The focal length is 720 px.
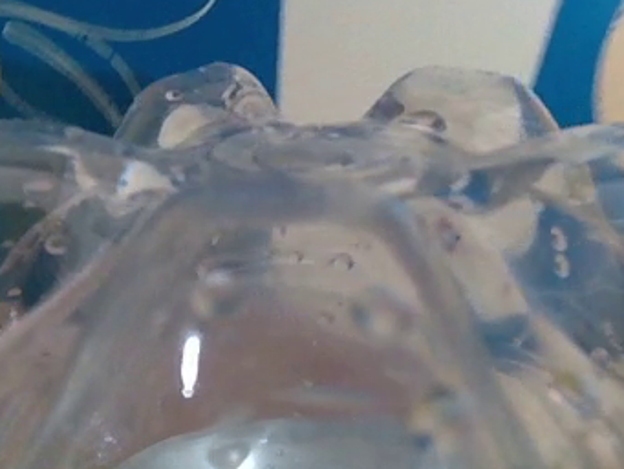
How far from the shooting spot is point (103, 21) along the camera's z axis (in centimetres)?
34.4

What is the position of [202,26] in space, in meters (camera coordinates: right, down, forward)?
(-0.053, -0.099, 0.342)

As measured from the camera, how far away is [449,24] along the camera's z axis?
1.097 feet

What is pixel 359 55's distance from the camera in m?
0.348

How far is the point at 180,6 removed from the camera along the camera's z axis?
337mm

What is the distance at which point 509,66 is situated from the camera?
13.67 inches

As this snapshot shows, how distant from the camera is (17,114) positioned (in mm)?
383

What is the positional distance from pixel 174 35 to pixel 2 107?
0.356ft

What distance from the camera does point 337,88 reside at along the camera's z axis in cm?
36.1

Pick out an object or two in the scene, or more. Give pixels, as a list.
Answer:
- clear bottle [308,391]

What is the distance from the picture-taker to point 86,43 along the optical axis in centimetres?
35.2

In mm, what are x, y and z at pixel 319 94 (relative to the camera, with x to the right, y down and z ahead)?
(3, -70, 364)
